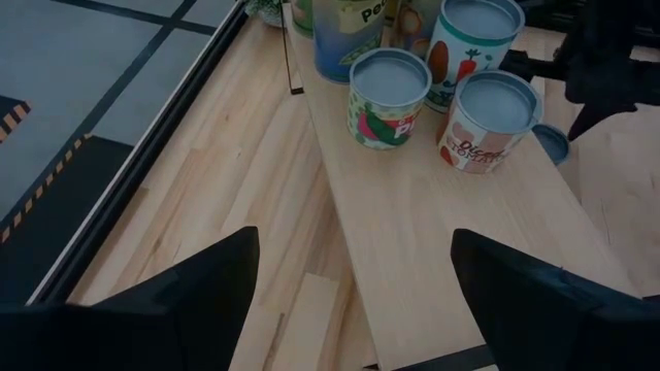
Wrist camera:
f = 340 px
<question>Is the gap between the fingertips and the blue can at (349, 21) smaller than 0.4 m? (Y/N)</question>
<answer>Y</answer>
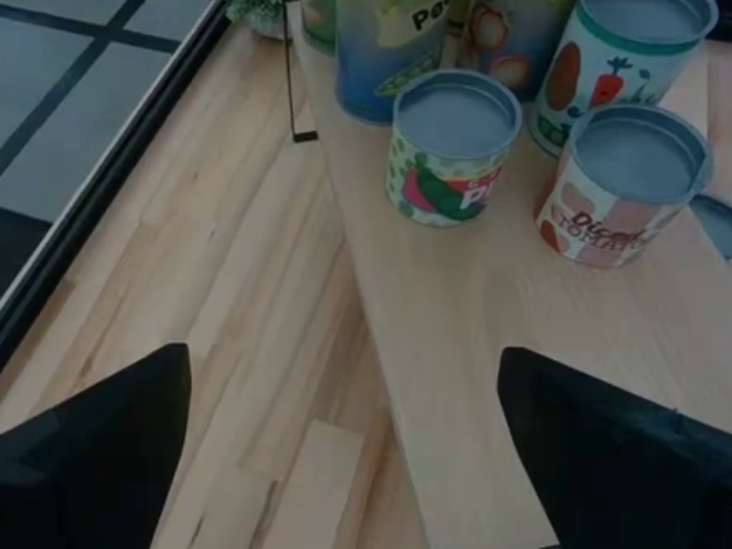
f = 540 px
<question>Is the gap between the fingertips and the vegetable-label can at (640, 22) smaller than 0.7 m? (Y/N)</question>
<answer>Y</answer>
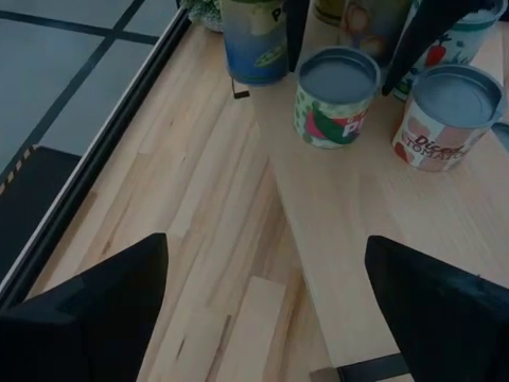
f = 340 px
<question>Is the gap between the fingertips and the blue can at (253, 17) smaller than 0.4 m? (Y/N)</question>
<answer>Y</answer>
